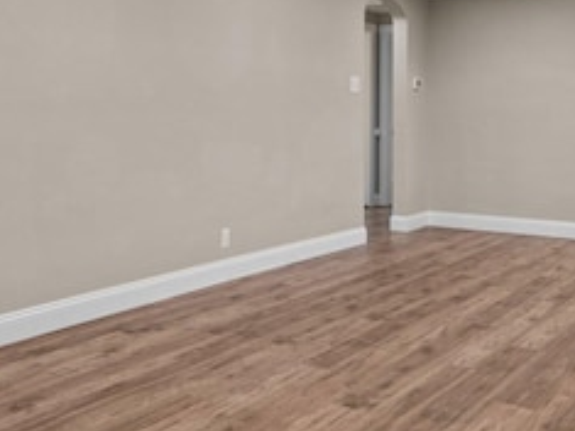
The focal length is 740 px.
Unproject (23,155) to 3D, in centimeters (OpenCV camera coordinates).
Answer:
(-135, -32, 370)

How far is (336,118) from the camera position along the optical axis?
618 centimetres

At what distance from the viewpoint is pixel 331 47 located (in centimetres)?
602

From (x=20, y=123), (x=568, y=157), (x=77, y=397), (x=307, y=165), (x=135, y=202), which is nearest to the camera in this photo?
(x=77, y=397)

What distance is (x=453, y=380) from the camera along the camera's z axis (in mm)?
3309

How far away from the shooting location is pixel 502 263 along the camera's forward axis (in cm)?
583

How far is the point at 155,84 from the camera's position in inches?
173

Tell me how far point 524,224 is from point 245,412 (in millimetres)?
4985

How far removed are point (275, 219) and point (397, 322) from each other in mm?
1623

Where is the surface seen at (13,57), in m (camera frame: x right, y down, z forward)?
(-1.38, -0.80, 3.59)

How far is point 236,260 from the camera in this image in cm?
519

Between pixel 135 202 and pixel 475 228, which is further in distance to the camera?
pixel 475 228

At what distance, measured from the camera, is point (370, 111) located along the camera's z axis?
367 inches

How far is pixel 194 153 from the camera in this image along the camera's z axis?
4756 mm

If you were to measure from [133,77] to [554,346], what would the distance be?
2.70 meters

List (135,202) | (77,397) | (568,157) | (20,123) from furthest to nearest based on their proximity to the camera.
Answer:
(568,157) > (135,202) > (20,123) > (77,397)

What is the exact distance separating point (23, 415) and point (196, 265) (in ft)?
6.78

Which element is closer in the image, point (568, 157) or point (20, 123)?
point (20, 123)

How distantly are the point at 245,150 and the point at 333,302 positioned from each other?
4.19 ft

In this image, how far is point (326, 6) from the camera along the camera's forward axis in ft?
19.4

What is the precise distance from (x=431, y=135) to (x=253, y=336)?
4.34 metres

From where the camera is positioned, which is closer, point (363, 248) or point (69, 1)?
point (69, 1)

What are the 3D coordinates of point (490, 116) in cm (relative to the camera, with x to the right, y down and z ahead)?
(201, -101, 730)
